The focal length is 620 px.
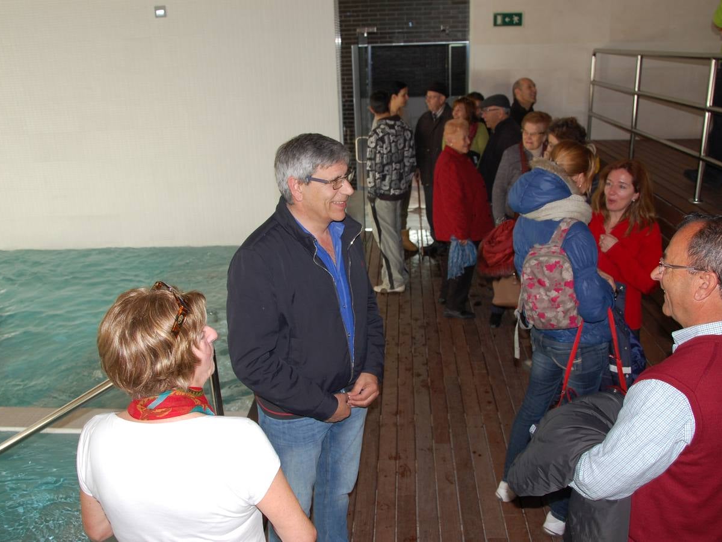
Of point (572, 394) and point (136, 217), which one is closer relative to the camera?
point (572, 394)

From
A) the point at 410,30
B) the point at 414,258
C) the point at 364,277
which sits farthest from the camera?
the point at 410,30

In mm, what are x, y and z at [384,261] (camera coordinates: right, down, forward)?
(203, -80, 5284)

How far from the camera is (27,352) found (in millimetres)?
4906

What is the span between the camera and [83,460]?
4.30 feet

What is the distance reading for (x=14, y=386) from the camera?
4468 millimetres

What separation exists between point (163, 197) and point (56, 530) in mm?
3066

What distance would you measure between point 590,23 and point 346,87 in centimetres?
397

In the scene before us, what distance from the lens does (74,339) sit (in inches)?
198

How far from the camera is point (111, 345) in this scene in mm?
1255

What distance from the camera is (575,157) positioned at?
2.84 metres

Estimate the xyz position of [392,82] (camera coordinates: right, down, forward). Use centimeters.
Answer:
(26, -153, 503)

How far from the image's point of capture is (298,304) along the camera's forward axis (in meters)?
1.92

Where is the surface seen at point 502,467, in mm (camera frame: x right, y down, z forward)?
(700, 970, 3054)

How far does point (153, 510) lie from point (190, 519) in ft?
0.25

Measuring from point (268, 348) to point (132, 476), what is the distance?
686mm

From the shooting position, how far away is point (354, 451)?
2244 millimetres

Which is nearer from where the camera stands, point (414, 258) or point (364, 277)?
point (364, 277)

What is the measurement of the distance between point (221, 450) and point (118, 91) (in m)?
4.56

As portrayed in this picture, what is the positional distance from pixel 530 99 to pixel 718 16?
6.19 ft

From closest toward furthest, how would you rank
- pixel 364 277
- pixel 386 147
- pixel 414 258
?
pixel 364 277 < pixel 386 147 < pixel 414 258

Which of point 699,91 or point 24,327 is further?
point 699,91

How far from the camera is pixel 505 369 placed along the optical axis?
4.00 meters
